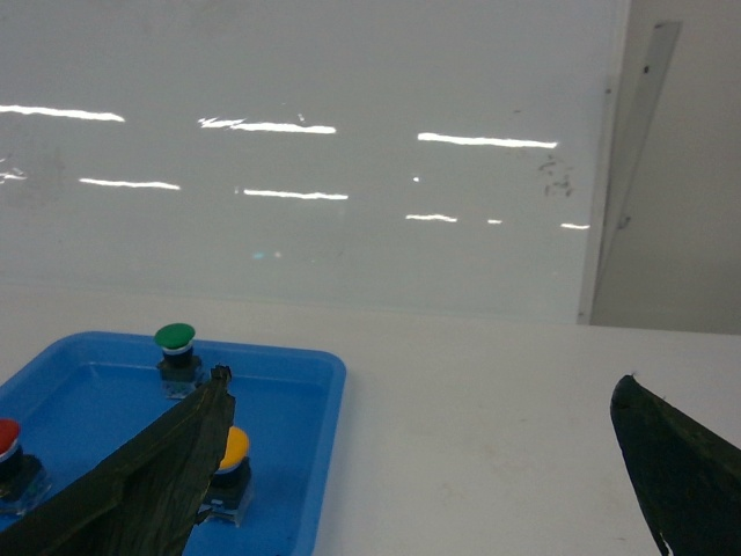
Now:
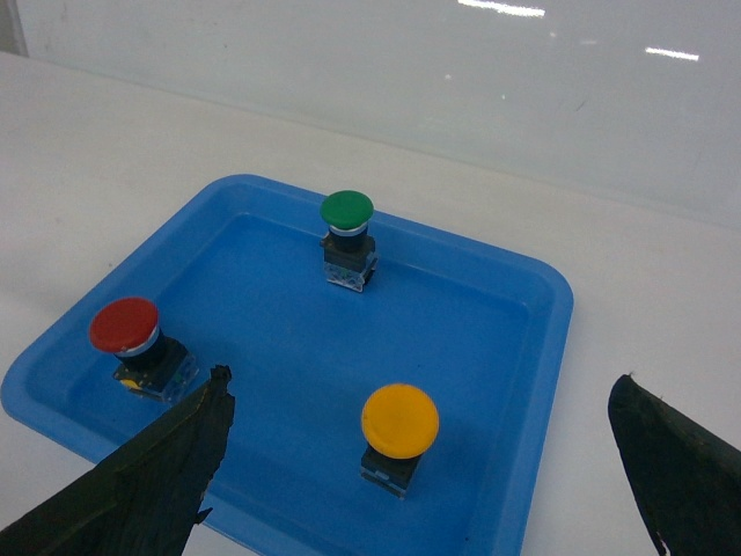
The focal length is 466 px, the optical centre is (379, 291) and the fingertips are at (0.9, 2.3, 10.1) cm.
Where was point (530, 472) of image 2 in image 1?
[322, 478]
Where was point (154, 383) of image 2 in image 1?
[11, 493]
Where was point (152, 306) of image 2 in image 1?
[13, 423]
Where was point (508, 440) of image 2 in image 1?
[310, 466]
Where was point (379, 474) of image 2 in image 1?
[214, 501]
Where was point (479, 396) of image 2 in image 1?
[290, 449]
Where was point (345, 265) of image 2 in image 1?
[179, 379]
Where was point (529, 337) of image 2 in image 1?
[322, 402]
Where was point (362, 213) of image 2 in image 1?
[187, 335]
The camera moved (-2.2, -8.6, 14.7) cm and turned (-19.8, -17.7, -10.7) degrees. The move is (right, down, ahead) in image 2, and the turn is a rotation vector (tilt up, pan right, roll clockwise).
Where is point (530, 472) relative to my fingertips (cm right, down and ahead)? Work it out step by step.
In image 1: (322, 478)
Lens distortion: small
Corrected for the turn = (322, 478) rotated by (19.8, 17.7, 10.7) degrees = (450, 308)
Parallax in y = 308 − 472 = -164 px
Pixels from centre = 308 − 291 = 17 px
Depth = (focal length × move down − pixels from centre × move ahead) / parallax = (466 × (-8.6) − 17 × 14.7) / (-164) = (-4007.6 − 249.9) / (-164) = -4257.5 / (-164) = 26.0 cm
Right of the camera = (x − centre x) × depth / focal length = (530 − 379) × 26.0 / 466 = 8.4 cm
Down from the camera = (y − centre y) × depth / focal length = (472 − 291) × 26.0 / 466 = 10.1 cm
From the fingertips = (right, down, depth) − fingertips = (8.4, 10.1, 26.0) − (0.9, 2.3, 10.1) = (7.5, 7.8, 15.9) cm
Would the fingertips close on that exact spot? no
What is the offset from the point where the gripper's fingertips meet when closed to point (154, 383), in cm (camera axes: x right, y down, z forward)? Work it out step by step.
In image 1: (11, 493)
Lens distortion: small
Corrected for the turn = (11, 493) rotated by (19.8, 17.7, 10.7) degrees = (206, 260)
Parallax in y = 260 − 383 = -123 px
Pixels from centre = 260 − 291 = -31 px
Depth = (focal length × move down − pixels from centre × move ahead) / parallax = (466 × (-8.6) − (-31) × 14.7) / (-123) = (-4007.6 − (-455.7)) / (-123) = -3551.9 / (-123) = 28.9 cm
Right of the camera = (x − centre x) × depth / focal length = (154 − 379) × 28.9 / 466 = -14.0 cm
Down from the camera = (y − centre y) × depth / focal length = (383 − 291) × 28.9 / 466 = 5.7 cm
From the fingertips = (right, down, depth) − fingertips = (-14.0, 5.7, 28.9) − (0.9, 2.3, 10.1) = (-14.9, 3.4, 18.8) cm
Would the fingertips close on that exact spot? no
